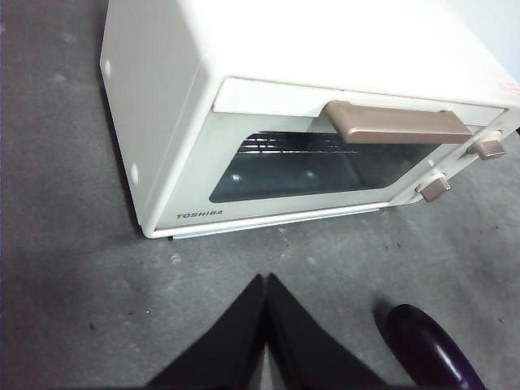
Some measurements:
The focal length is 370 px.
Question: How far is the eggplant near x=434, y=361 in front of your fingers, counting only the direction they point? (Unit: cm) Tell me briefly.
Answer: 15.9 centimeters along the approach axis.

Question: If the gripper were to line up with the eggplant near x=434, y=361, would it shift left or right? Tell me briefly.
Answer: right

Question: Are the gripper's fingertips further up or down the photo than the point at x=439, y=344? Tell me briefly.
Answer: In the photo, the gripper's fingertips appear further up.

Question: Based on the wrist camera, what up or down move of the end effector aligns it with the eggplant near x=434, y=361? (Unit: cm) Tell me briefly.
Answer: Roughly 19.0 centimeters down.

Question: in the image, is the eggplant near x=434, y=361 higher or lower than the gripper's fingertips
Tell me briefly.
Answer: In the image, the eggplant near x=434, y=361 appears lower than the gripper's fingertips.

